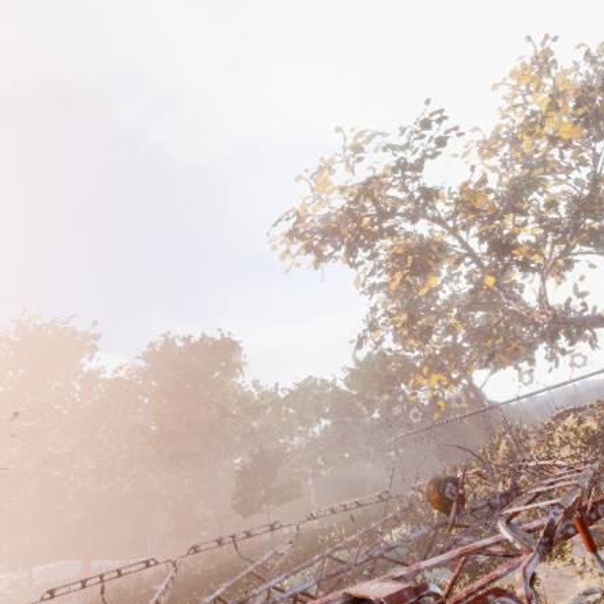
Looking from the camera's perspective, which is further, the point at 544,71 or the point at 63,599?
the point at 63,599

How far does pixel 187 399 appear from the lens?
62197 millimetres

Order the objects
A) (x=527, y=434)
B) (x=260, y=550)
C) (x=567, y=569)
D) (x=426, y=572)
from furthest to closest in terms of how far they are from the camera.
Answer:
1. (x=260, y=550)
2. (x=527, y=434)
3. (x=426, y=572)
4. (x=567, y=569)

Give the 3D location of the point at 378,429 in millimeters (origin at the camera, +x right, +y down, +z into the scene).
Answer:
(10202, 16076, 58763)

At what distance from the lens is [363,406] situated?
226 feet

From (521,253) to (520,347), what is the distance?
48.0ft

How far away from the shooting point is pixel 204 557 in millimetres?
50925

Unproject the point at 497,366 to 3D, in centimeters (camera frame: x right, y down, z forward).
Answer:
(2516, 790, 5631)

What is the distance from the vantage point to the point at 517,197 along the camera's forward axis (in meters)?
33.1

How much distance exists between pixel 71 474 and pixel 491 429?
63.1m

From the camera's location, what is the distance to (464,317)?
51.5 metres

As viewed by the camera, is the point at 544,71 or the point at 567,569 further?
the point at 544,71

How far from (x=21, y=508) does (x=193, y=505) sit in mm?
38937

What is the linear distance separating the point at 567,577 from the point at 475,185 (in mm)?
21157

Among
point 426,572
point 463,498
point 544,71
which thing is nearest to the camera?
point 463,498

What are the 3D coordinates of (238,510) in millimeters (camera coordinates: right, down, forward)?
(-6029, 20046, 45794)

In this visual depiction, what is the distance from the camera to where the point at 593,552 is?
2.40 m

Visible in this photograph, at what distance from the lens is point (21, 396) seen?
201 ft

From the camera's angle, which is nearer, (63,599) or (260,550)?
(260,550)

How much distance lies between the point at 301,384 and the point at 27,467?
41.8 m

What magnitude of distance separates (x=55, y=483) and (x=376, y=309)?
6220 cm

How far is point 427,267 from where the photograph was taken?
31793mm

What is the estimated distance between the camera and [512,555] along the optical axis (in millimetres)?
3568
